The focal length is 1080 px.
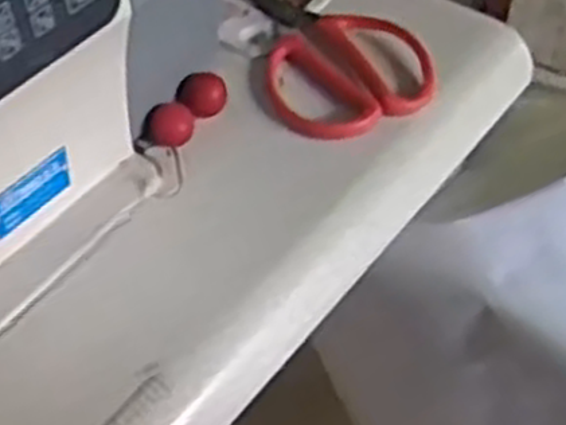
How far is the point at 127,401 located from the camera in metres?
0.512

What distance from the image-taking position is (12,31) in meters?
0.479

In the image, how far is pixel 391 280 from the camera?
910mm

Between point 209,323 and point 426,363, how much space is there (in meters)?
0.406

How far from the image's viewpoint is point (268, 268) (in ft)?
1.902

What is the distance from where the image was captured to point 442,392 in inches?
36.46

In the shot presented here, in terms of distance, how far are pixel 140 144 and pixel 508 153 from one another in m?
0.544

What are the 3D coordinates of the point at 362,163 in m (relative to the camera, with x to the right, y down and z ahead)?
(0.045, -0.028, 0.617)

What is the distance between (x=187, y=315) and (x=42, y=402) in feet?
0.291

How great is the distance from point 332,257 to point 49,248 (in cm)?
15.2

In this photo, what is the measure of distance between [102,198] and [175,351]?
108 millimetres

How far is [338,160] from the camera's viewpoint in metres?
0.619

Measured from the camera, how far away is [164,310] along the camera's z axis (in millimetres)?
552

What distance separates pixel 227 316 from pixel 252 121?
5.31 inches

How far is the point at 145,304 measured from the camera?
0.550m

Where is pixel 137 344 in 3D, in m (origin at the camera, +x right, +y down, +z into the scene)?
(-0.073, 0.066, 0.535)

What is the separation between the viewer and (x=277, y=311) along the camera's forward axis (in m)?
0.563

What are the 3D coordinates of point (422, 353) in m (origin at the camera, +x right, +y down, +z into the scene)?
(0.118, 0.120, 0.917)
